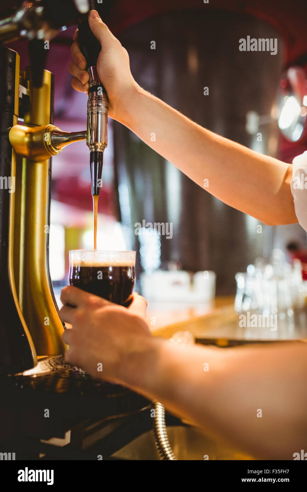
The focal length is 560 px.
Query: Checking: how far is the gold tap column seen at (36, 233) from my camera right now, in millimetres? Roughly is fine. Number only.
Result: 755
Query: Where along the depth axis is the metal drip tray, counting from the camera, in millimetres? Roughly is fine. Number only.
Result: 662
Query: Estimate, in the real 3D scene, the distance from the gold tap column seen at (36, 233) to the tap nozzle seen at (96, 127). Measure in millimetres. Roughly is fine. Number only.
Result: 169
